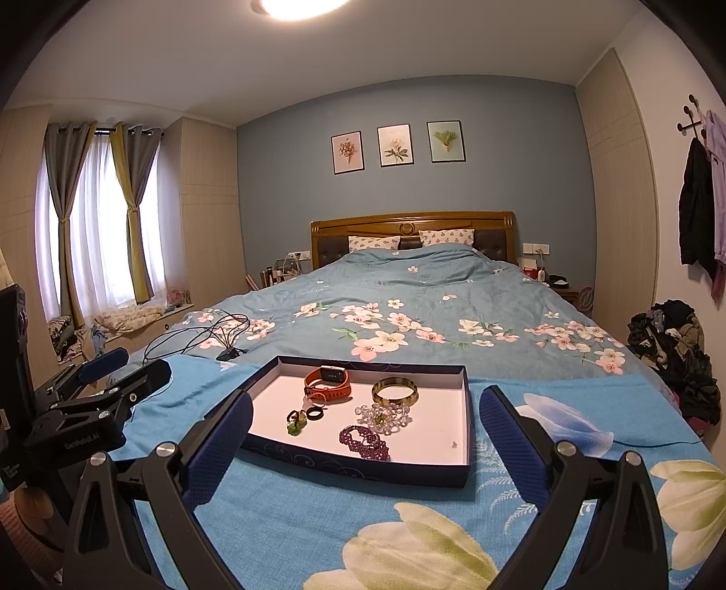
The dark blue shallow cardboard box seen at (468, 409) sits 0.28 m from the camera.
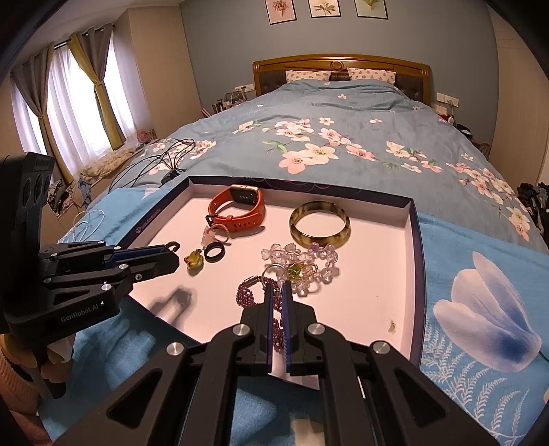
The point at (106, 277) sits 0.10 m from the camera.
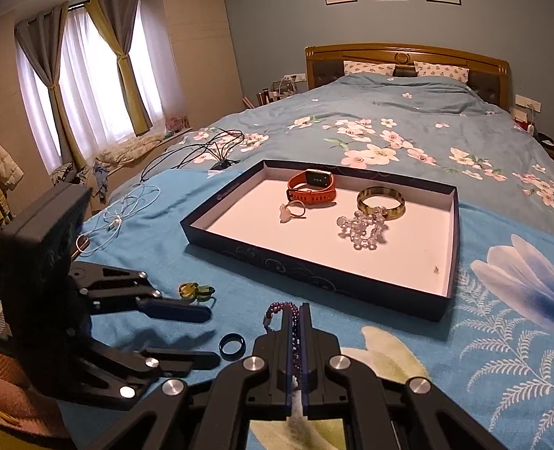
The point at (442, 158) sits 0.61 m from the camera.
